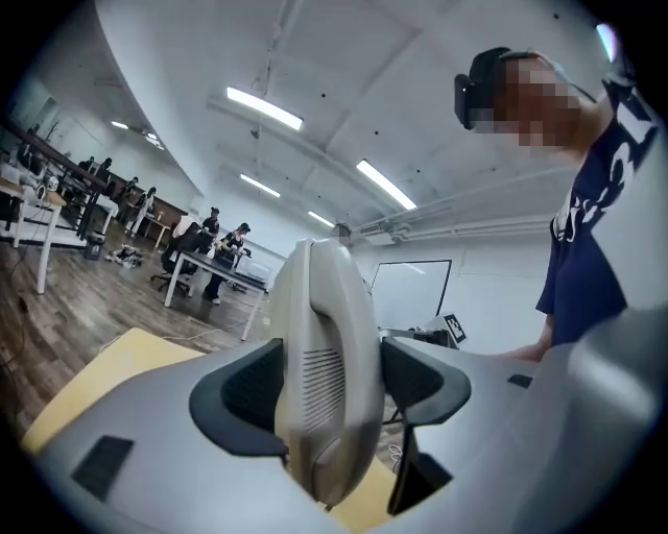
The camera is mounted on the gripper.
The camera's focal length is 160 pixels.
Between the surface at (x=379, y=239) and the surface at (x=427, y=165), the one that lies farther from the camera is the surface at (x=379, y=239).
In this image, the depth of the surface at (x=425, y=225) is roughly 3.8 m.
The distance from the surface at (x=220, y=162) to the surface at (x=425, y=225) is 6.9 m.
